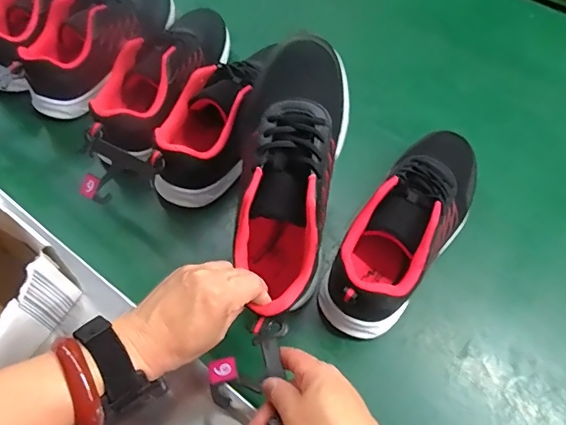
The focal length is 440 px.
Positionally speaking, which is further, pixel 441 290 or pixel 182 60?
pixel 182 60

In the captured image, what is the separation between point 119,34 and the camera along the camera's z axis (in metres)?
0.582

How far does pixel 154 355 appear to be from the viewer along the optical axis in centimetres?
31.4

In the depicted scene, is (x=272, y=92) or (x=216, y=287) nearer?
(x=216, y=287)

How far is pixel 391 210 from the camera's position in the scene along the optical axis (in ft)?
1.453

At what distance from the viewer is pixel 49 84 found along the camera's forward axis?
0.539 meters

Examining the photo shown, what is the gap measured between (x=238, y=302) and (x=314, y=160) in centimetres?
13.6

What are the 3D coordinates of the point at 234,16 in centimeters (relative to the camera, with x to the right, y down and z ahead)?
(-9.2, -37.1, 82.2)

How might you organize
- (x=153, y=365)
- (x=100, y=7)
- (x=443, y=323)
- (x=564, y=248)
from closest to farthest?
1. (x=153, y=365)
2. (x=443, y=323)
3. (x=564, y=248)
4. (x=100, y=7)

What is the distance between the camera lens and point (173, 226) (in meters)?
0.523

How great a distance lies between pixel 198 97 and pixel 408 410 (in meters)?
0.392

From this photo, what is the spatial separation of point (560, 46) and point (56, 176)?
72.8 centimetres

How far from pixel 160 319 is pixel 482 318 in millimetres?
322

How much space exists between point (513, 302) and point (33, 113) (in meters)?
0.634

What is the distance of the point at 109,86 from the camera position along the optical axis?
1.740 feet

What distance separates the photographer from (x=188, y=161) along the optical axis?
1.518 ft

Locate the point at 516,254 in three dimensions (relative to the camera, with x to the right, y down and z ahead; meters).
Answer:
(0.261, 0.047, 0.487)

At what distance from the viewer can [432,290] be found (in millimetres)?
456

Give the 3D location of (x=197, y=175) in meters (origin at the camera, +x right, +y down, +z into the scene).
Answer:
(-0.095, -0.041, 0.478)

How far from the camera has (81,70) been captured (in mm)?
555

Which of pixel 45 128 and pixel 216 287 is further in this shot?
pixel 45 128

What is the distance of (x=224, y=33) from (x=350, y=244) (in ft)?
1.233

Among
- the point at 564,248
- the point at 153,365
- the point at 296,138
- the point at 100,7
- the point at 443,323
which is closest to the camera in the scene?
the point at 153,365
